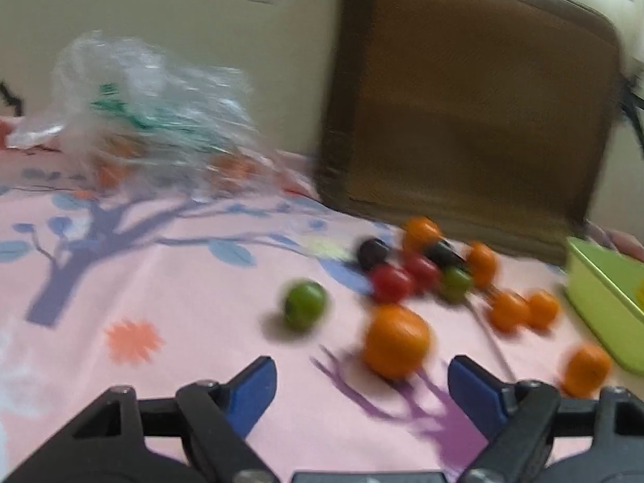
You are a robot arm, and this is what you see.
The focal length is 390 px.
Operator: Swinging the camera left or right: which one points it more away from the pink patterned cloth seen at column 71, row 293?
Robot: right
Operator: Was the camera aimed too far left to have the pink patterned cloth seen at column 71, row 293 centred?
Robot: no
